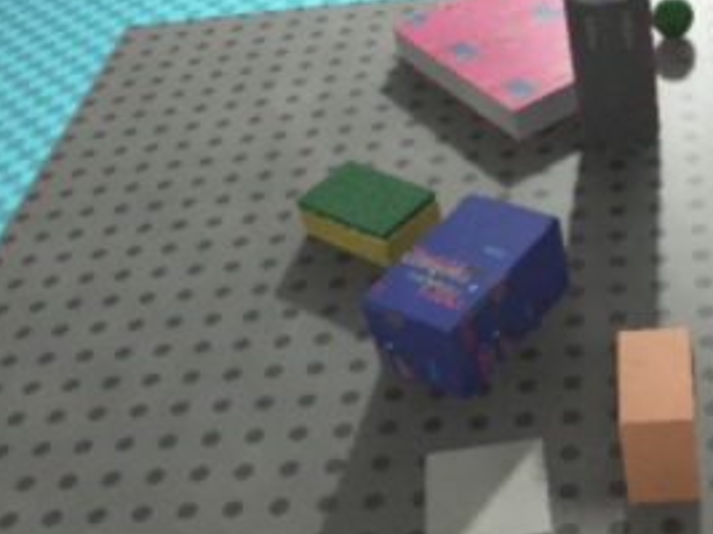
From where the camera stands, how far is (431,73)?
3.642ft

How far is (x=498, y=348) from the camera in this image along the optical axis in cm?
78.7

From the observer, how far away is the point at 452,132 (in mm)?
1038

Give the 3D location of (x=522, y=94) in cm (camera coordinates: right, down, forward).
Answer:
(14.3, -14.9, 99.8)

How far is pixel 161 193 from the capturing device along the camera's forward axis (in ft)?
3.504

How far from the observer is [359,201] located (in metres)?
0.927

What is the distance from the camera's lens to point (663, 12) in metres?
1.052

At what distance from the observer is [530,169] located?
0.967 m

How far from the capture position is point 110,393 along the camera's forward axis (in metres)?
0.873

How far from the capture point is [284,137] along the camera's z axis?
1.095 m
